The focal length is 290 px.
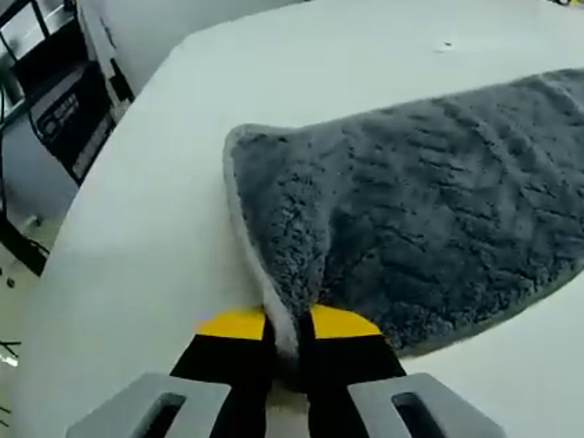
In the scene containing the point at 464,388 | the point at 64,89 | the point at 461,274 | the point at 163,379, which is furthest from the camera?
the point at 64,89

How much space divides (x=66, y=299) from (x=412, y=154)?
272 mm

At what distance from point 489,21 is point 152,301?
0.648 metres

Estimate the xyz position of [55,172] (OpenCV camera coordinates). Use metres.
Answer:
(-1.521, -0.242, 1.426)

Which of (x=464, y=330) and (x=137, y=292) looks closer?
(x=464, y=330)

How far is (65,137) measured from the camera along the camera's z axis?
1.449 m

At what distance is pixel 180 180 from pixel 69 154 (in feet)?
6.246

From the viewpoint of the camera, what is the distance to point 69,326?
0.515 feet

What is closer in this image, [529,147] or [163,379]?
[163,379]

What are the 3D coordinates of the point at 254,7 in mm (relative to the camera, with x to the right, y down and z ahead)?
(-300, -1696, 1919)

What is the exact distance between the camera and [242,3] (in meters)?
1.873

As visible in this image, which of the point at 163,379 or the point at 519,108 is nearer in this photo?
the point at 163,379

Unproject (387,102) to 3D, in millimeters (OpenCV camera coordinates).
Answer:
(87, -103, 241)

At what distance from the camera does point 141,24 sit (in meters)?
1.714

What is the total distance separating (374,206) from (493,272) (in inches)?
2.86

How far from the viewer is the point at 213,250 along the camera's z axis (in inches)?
7.03

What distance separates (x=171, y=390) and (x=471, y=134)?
0.705 feet

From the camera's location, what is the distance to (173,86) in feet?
1.342

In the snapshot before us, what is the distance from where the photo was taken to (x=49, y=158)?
1343 millimetres

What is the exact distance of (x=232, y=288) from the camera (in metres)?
0.158

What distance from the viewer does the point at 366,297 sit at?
12.2 cm

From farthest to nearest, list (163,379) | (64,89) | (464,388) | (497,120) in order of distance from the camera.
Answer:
(64,89), (497,120), (464,388), (163,379)

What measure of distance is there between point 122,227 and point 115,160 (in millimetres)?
128
